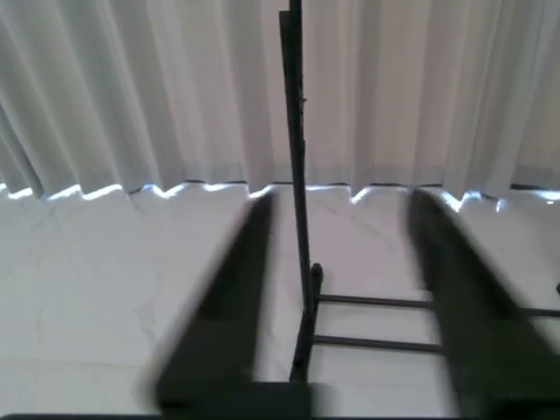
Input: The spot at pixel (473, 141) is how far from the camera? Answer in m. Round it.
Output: Roughly 1.30 m
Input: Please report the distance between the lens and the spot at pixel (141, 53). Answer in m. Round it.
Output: Roughly 1.40 m
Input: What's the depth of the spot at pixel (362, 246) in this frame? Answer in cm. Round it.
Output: Roughly 126 cm
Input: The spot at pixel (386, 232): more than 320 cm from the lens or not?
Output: No
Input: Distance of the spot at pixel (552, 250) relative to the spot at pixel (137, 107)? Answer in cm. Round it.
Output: Roughly 155 cm
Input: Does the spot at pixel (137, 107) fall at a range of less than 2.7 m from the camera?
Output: Yes
